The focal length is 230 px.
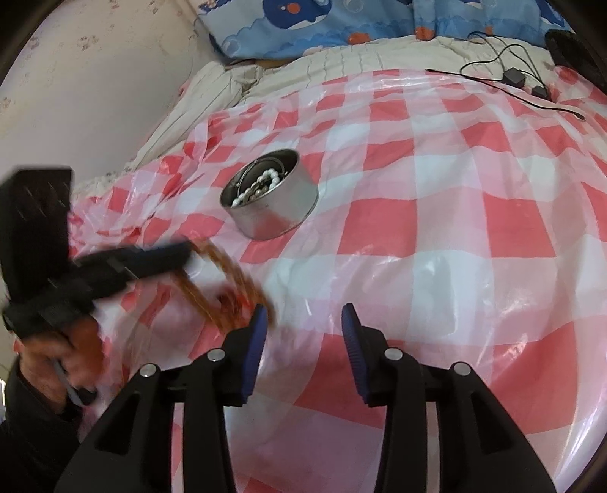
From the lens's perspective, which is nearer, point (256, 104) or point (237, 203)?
point (237, 203)

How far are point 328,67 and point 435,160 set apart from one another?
1.922 ft

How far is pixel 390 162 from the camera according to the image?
0.672 ft

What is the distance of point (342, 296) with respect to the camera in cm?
15.0

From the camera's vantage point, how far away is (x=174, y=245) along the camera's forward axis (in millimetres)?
124

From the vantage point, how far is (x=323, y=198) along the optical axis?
22.8 centimetres

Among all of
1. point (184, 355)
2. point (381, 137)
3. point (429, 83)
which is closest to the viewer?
point (184, 355)

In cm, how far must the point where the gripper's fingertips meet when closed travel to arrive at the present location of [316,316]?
2.4

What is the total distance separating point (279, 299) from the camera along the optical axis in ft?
0.558

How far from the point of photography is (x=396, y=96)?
285 mm

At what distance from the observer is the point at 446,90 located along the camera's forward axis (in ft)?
0.817

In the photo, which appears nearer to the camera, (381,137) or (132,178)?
(381,137)

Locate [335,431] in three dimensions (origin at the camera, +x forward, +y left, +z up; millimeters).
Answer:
(101, -17, -98)

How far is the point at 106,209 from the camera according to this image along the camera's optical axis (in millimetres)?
391

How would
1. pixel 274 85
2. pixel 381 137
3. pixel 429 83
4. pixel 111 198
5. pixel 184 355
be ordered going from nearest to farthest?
1. pixel 184 355
2. pixel 381 137
3. pixel 429 83
4. pixel 111 198
5. pixel 274 85

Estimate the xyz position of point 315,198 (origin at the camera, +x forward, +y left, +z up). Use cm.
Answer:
(23.6, -1.1, 5.8)

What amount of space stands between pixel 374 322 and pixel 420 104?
30.3 centimetres

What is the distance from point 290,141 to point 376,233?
250mm

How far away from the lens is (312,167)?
0.881 ft

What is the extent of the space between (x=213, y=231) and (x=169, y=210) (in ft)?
0.420

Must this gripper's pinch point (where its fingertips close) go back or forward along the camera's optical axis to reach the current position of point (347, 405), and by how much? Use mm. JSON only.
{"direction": "back", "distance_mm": 19}

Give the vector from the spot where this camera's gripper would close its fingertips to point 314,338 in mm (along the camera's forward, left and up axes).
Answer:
(16, -5, -18)

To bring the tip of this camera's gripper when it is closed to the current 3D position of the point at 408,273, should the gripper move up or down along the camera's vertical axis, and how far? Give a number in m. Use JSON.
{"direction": "up", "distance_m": 0.025}

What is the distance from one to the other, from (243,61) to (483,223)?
41.36 inches

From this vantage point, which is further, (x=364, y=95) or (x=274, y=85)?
(x=274, y=85)

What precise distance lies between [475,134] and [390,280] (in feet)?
0.601

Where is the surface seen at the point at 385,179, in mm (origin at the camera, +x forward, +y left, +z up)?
(189, -71, 65)
